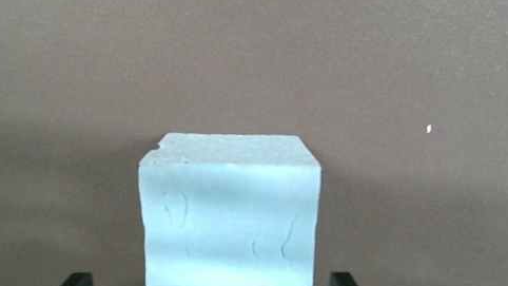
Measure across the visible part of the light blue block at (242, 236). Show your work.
Physical size ≈ 5.6 cm
Edges: (145, 235), (314, 238)
Apparent size = √((314 - 145)² + (238 - 235)²) = 169 px
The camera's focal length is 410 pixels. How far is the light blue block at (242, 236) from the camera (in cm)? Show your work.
Distance from the camera = focal length × physical size / apparent size = 410 × 5.6 / 169 = 13.6 cm
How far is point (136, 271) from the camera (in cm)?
20.4
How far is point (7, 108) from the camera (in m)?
0.187
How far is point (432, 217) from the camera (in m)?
0.198
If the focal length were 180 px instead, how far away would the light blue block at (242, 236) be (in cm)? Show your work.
Distance from the camera = focal length × physical size / apparent size = 180 × 5.6 / 169 = 6.0 cm
